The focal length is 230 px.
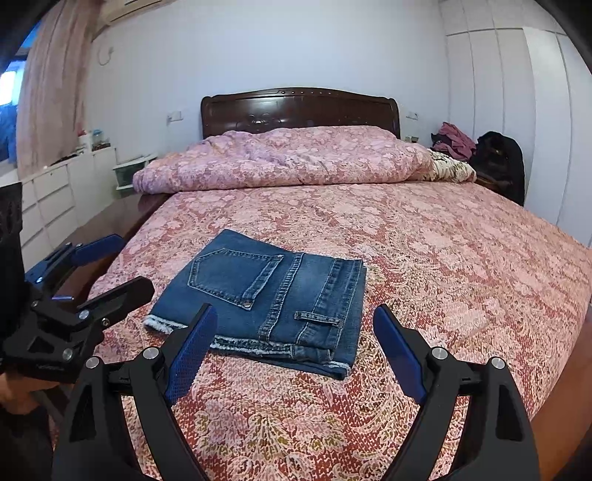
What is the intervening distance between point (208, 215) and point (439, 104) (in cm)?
278.6

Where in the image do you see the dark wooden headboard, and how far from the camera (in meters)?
(300,107), 1.675 meters

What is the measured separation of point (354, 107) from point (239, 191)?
1.593 meters

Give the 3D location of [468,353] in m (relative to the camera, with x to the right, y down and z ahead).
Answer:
(0.202, 0.124, 0.189)

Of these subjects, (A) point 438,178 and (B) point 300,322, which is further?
(A) point 438,178

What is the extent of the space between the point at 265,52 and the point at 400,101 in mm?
1414

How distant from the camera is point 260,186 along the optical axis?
83.2 centimetres

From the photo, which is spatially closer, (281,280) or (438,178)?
(281,280)

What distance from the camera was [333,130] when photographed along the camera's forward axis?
145.6 cm

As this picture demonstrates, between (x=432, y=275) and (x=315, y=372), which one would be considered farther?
(x=432, y=275)

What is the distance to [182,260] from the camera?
391 millimetres

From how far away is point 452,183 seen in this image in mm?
1008

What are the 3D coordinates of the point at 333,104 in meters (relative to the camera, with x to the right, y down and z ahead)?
(0.326, -1.249, 1.700)

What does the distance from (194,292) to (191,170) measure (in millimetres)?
688

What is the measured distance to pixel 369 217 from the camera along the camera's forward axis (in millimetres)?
551

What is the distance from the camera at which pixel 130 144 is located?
62.55 inches

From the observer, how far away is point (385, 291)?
307 mm

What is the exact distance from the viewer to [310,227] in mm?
505
